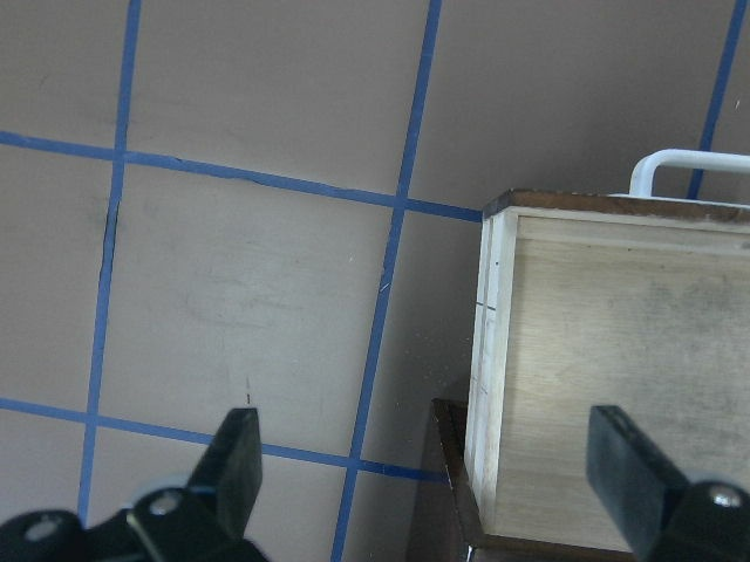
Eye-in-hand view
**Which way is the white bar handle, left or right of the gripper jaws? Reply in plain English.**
In the photo, the white bar handle is found to the right of the gripper.

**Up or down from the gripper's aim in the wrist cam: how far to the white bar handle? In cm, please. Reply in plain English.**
To line the gripper up with the white bar handle in its own frame, it must move 7.5cm up.

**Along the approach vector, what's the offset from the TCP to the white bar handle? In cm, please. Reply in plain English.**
Along the gripper's pointing direction, the white bar handle lies ahead of the fingertips by 22.5cm.

